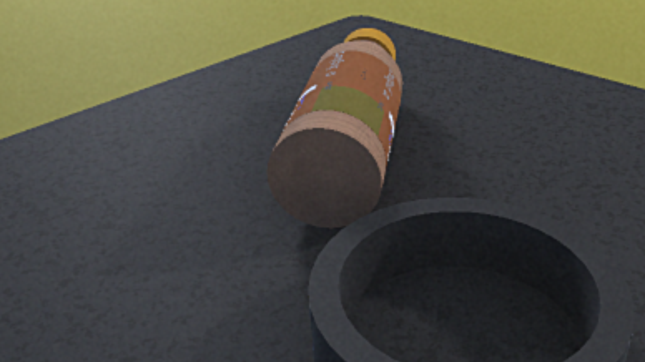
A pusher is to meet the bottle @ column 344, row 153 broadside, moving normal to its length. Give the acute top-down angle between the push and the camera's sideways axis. 12 deg
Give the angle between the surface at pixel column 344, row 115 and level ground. 18 deg
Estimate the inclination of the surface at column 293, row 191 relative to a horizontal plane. 90 deg
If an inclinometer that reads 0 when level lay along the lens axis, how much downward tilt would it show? 31 deg
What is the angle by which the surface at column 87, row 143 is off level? 0 deg
